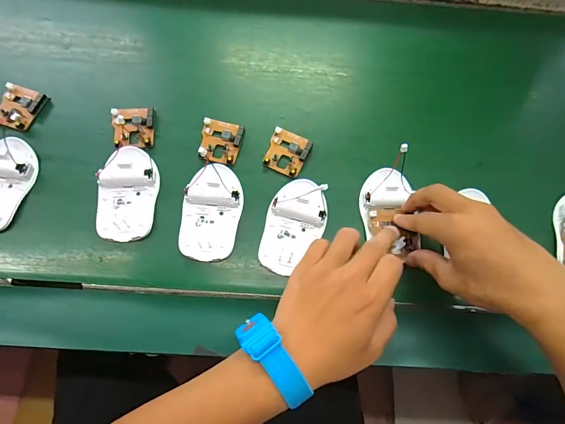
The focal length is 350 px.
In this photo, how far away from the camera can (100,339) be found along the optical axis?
1.025ft

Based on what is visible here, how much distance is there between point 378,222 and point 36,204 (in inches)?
13.50

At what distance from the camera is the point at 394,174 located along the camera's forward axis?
352 millimetres

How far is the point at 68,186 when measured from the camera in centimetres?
35.4

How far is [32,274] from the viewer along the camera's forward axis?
0.329 meters

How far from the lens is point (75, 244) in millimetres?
336

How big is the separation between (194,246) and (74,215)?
0.403 feet

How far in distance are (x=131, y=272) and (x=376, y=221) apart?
24.5cm

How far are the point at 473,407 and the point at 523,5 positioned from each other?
1.032m

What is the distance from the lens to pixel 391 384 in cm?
101.1

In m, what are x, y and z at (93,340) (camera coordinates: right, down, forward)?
(-0.168, 0.114, 0.309)

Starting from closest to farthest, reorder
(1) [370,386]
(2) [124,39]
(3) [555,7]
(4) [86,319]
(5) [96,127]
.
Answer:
(4) [86,319] → (5) [96,127] → (2) [124,39] → (3) [555,7] → (1) [370,386]

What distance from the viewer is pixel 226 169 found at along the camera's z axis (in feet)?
1.184

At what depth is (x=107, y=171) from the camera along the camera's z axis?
349 mm

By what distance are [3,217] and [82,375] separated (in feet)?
0.908

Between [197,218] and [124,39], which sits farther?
[124,39]

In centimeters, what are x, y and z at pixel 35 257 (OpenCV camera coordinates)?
(-23.6, 4.3, 33.2)

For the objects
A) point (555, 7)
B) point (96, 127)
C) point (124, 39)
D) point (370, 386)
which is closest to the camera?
point (96, 127)

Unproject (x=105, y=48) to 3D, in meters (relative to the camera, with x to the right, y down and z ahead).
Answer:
(-0.216, -0.200, 0.425)

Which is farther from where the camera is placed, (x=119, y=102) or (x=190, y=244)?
(x=119, y=102)

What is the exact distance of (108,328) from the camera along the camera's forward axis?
0.318 m

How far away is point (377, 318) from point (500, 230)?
11.1 centimetres

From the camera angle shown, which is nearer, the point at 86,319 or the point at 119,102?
the point at 86,319
